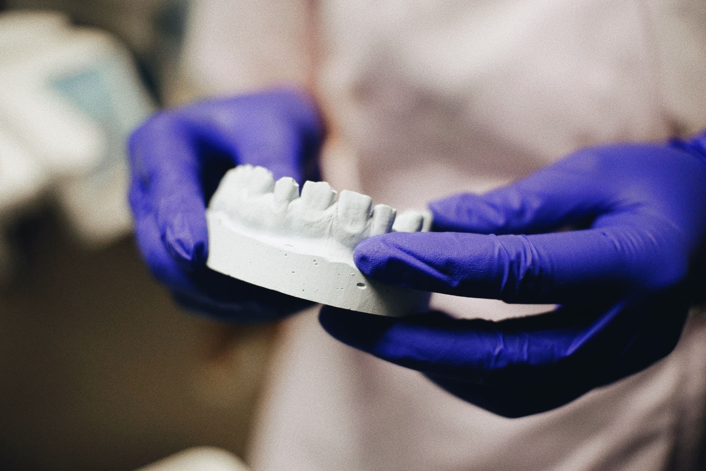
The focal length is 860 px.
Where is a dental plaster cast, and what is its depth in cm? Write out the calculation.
Pixel: (306, 239)
Edges: (208, 208), (428, 294)
Span in the image = √((428 - 208)² + (294 - 208)²) = 236 px
True span ≈ 5.8 cm
Depth = focal length · true span / span in the image = 860 · 5.8 / 236 = 21.1 cm
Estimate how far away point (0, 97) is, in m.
0.34
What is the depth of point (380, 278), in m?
0.21
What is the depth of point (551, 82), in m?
0.26
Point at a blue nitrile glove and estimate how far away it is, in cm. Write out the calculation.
Pixel: (197, 174)
Edges: (176, 296), (248, 95)
Span in the image = √((248 - 176)² + (296 - 95)²) = 214 px
True span ≈ 6.8 cm
Depth = focal length · true span / span in the image = 860 · 6.8 / 214 = 27.3 cm
